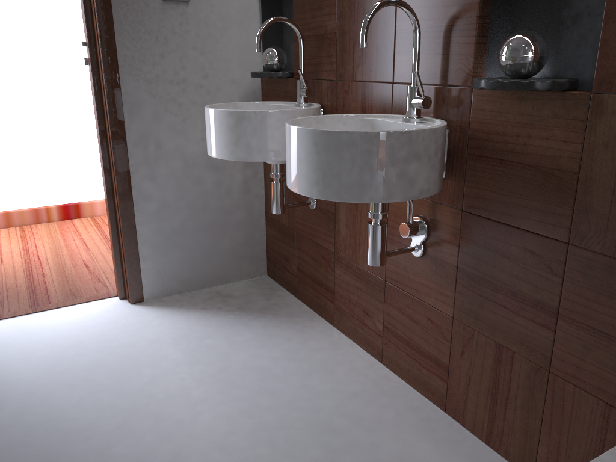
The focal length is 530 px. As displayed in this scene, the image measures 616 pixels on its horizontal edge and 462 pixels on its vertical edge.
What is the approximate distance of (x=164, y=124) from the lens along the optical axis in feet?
7.29

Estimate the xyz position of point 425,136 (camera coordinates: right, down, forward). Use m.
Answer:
(0.27, -0.22, 1.23)

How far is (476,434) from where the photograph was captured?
59.3 inches

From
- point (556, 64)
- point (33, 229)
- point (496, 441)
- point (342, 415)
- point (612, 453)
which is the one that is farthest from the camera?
point (33, 229)

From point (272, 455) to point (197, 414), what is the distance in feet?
0.98

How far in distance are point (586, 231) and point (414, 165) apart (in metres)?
0.39

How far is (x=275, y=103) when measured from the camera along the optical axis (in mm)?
2095

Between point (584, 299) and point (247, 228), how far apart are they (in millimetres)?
1657

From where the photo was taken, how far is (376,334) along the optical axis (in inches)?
73.9

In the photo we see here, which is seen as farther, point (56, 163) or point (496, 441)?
point (56, 163)

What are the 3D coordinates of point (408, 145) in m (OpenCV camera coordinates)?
(0.23, -0.20, 1.22)

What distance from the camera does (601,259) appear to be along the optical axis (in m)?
1.10

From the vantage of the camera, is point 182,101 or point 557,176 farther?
point 182,101

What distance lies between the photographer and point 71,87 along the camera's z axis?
343 centimetres

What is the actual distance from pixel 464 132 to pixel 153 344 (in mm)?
1364

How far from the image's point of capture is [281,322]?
2180 millimetres

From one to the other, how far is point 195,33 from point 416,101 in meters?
1.17

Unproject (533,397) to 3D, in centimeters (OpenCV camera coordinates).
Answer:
(55, 41, 131)

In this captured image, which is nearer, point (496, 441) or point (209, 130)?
point (496, 441)

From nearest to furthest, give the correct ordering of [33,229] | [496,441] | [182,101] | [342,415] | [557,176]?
[557,176] → [496,441] → [342,415] → [182,101] → [33,229]

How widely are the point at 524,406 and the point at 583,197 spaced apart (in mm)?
560

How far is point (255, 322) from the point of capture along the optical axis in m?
2.19

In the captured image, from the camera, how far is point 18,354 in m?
1.96
